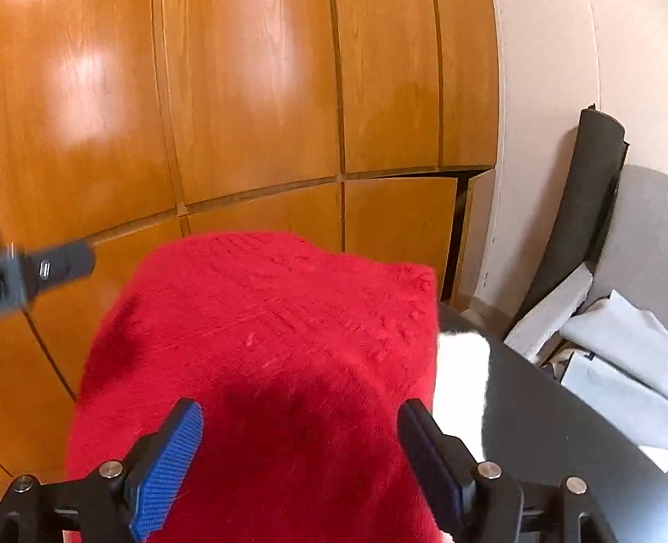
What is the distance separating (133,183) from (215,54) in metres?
0.30

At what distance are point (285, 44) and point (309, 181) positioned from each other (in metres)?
0.33

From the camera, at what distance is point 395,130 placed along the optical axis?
0.84m

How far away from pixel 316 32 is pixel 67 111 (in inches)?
21.42

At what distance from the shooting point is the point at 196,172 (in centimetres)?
60.2

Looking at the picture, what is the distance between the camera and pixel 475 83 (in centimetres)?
95.4

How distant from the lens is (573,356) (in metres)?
0.58

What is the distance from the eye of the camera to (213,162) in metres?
0.62

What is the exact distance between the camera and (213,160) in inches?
24.13

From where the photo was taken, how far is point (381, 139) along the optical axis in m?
0.83

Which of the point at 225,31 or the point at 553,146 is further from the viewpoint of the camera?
the point at 553,146

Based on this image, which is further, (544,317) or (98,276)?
(544,317)

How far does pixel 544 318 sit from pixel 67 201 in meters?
1.03

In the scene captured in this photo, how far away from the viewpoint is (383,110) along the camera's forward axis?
797 millimetres

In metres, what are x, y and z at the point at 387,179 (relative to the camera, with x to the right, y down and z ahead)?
(0.150, -0.255, 0.878)

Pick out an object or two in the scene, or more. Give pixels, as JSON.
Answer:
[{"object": "folded red sweater", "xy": [273, 398]}, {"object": "grey chair", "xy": [657, 249]}, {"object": "pale wall", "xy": [576, 96]}, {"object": "dark rolled mat", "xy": [585, 188]}, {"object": "dark round table", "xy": [576, 447]}]

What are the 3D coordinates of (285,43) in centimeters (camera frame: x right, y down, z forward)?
(-8.8, -49.9, 58.7)
